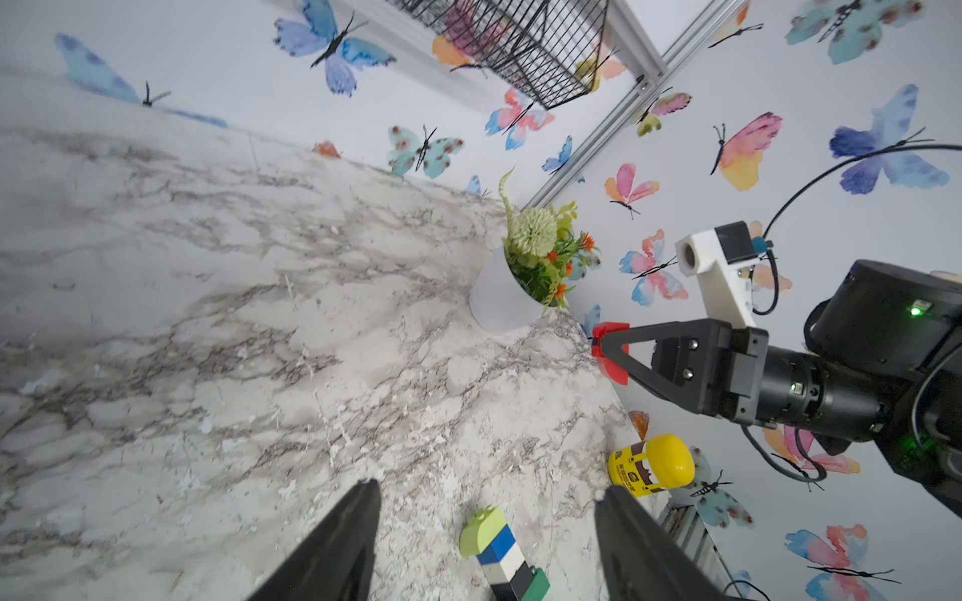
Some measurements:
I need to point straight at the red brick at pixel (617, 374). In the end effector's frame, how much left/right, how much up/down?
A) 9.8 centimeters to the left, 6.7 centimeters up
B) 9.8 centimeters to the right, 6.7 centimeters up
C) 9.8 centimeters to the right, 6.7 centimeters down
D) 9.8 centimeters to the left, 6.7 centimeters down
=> C
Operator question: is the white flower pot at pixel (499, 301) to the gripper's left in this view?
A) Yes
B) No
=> B
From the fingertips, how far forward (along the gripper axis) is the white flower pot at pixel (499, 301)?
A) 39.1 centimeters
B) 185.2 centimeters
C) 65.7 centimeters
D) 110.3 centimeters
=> A
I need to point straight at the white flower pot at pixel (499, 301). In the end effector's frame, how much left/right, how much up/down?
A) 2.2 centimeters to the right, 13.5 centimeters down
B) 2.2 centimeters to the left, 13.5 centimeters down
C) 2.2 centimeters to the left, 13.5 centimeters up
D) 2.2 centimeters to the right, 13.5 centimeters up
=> A
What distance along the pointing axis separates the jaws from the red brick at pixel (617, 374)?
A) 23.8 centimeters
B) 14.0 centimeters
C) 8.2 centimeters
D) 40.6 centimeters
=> B
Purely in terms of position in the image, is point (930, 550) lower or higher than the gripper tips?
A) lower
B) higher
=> A
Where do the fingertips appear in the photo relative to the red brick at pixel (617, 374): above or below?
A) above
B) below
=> B
